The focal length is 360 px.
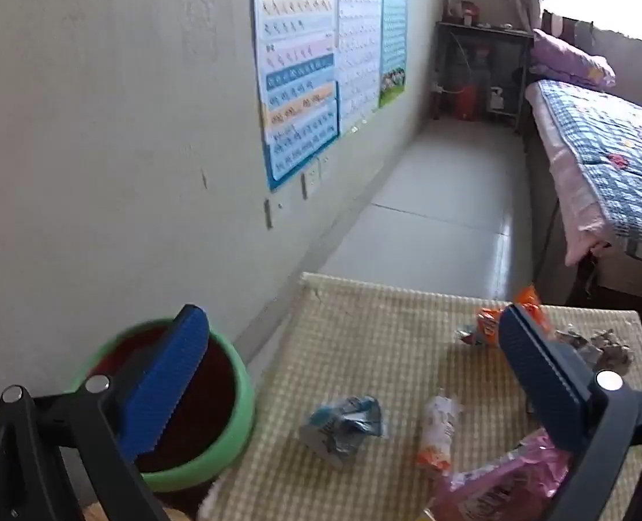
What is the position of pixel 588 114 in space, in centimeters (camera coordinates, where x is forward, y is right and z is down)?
(108.9, 113.0, -57.9)

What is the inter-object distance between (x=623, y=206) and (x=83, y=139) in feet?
3.196

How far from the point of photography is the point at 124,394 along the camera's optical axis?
0.073 m

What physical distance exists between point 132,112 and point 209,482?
19.34 inches

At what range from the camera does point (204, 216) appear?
2.192 feet

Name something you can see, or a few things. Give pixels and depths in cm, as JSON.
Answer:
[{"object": "blue-silver wrapper", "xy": [342, 428], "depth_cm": 32.7}, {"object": "green bin", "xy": [235, 428], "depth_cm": 33.0}, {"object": "Pocky packet", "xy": [437, 432], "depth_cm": 31.3}]

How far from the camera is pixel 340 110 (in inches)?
41.73

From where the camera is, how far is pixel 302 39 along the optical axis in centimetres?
75.1

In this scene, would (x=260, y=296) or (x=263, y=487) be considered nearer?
(x=263, y=487)

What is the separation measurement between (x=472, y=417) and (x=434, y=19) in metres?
2.402

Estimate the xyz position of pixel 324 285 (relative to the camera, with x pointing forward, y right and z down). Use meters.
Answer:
(0.524, 0.004, 0.037)

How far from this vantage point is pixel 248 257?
0.842m

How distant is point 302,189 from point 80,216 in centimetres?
66.1

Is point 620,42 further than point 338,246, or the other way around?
point 620,42

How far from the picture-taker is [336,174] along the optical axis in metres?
1.166

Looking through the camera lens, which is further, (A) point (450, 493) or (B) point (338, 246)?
(B) point (338, 246)

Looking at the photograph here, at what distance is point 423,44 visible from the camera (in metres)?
1.769

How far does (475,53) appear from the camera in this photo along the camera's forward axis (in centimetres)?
212.0
